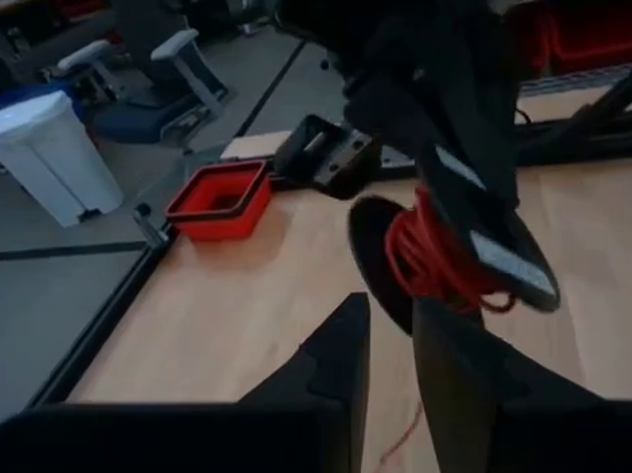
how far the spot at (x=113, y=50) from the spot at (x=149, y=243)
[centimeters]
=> 200.5
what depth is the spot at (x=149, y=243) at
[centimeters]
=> 57.8
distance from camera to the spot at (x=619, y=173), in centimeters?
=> 44.6
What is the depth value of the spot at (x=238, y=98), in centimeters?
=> 312.8
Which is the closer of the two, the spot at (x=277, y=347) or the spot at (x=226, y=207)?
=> spot at (x=277, y=347)
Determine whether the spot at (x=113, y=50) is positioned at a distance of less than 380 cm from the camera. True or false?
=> true
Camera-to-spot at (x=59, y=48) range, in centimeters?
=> 290.2
